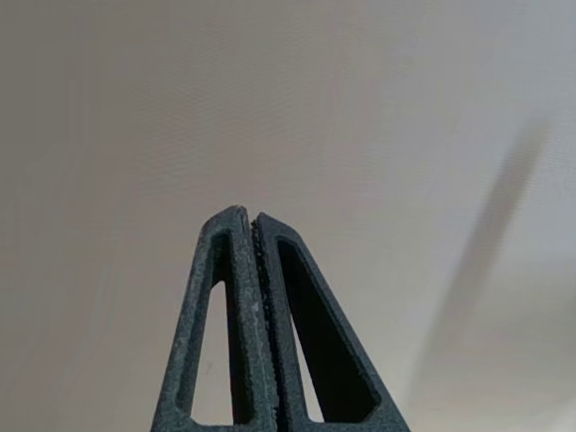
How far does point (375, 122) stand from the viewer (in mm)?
546

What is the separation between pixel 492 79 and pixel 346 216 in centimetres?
16.2

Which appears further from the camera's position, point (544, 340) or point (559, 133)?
point (544, 340)

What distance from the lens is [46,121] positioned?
1.710 feet

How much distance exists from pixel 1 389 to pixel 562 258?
24.60 inches

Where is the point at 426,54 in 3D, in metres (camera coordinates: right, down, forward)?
(0.102, -0.120, 0.514)

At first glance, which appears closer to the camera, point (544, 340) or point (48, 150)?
point (48, 150)

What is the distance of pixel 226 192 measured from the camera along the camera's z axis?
575mm

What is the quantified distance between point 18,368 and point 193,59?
0.431 meters

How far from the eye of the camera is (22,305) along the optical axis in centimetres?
64.3

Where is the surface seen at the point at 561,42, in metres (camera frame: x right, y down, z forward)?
(0.198, -0.126, 0.517)

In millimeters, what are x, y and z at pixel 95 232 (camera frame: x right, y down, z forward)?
(-181, 17, 594)

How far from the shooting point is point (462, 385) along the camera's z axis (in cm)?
75.6

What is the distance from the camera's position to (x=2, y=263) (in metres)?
0.608

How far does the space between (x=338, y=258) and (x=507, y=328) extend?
20.7cm

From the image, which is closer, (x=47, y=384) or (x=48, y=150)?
(x=48, y=150)

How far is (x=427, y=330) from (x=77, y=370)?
38.9 centimetres

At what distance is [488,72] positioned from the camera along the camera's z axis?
0.528m

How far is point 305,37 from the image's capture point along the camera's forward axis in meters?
0.499

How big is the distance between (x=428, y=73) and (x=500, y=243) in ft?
0.635

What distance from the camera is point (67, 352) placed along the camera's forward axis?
68.9 centimetres
